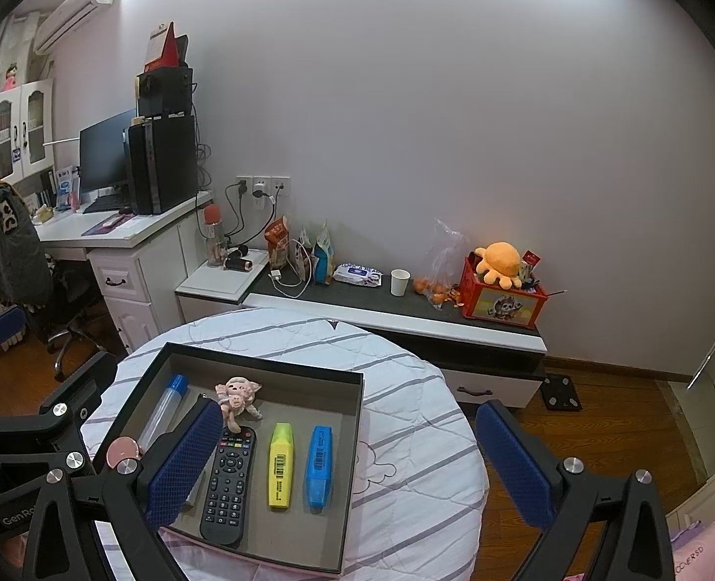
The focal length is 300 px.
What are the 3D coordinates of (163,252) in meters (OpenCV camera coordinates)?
(-0.710, -0.154, 0.945)

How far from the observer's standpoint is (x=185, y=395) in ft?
1.147

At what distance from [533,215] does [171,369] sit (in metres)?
1.295

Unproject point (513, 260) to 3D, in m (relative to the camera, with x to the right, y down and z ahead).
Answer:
(0.566, -0.116, 0.997)

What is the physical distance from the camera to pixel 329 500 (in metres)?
0.261

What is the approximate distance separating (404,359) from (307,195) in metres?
0.926

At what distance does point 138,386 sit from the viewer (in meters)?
0.292

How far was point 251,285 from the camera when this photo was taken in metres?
1.126

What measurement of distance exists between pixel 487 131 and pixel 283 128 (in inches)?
30.81

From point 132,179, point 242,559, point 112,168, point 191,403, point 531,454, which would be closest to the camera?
point 531,454

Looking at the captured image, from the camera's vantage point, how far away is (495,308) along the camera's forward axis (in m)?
1.069

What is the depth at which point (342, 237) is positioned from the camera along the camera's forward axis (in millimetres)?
1260

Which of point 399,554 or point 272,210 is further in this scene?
point 272,210

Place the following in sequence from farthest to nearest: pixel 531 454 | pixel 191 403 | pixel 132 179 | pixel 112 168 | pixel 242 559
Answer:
1. pixel 112 168
2. pixel 132 179
3. pixel 191 403
4. pixel 242 559
5. pixel 531 454

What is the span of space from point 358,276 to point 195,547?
1.100 metres

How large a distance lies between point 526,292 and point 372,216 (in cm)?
67.0

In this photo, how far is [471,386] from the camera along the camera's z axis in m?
1.090

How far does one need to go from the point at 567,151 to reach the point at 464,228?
0.581m

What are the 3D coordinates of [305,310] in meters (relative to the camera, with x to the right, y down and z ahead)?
(-0.183, 0.070, 1.049)

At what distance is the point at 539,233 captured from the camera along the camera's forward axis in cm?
111.1

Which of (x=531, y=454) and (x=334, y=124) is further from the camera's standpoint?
(x=334, y=124)

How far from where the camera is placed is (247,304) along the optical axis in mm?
1053
